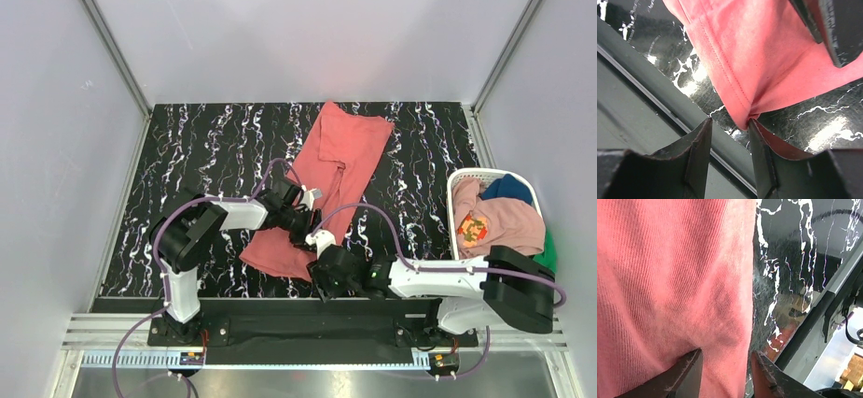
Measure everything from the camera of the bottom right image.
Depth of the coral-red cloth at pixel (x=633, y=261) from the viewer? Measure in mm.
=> About 90 millimetres.
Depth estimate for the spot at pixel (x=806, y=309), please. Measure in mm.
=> About 284 millimetres.
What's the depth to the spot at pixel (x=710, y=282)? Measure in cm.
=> About 12 centimetres.
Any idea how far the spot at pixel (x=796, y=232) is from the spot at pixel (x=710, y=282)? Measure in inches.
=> About 4 inches.
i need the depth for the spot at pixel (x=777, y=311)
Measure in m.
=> About 0.22 metres.
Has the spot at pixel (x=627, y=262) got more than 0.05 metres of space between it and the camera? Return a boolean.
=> True
